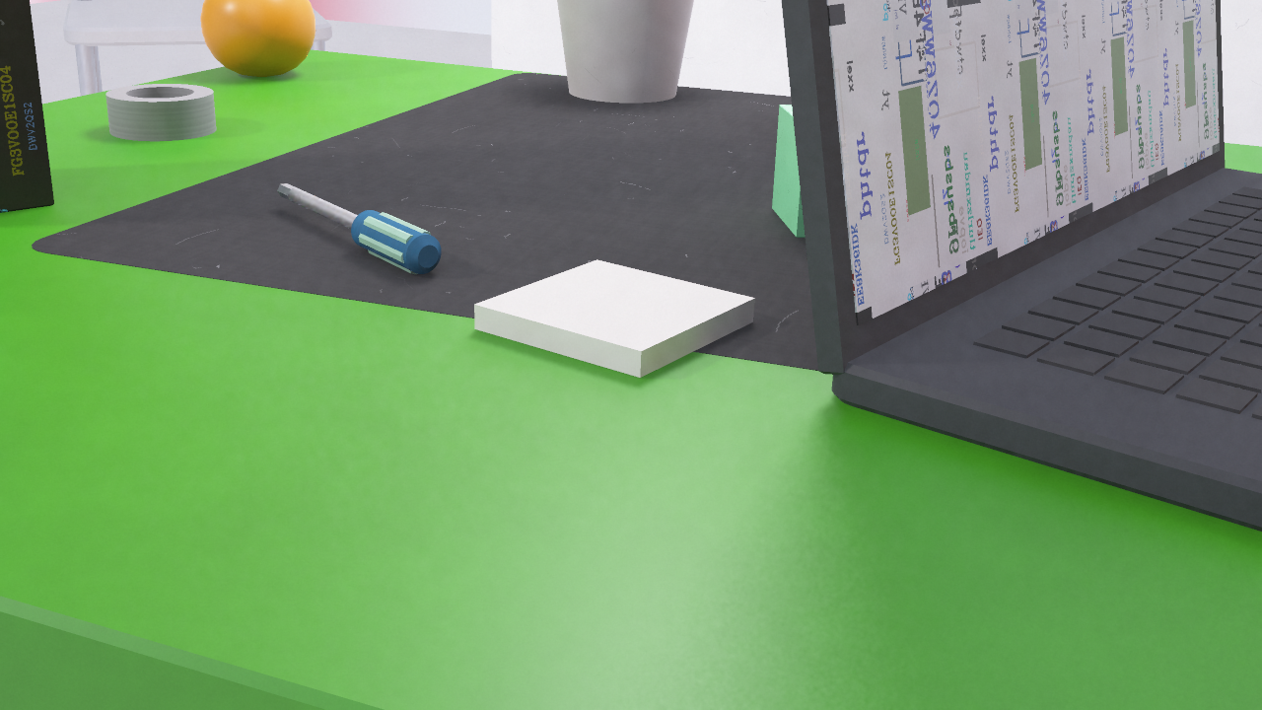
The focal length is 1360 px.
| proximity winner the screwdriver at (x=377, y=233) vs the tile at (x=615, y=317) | The tile |
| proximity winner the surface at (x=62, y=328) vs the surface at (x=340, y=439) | The surface at (x=340, y=439) |
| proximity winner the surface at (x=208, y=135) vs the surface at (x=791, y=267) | The surface at (x=791, y=267) |
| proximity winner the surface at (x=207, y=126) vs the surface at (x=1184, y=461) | The surface at (x=1184, y=461) |
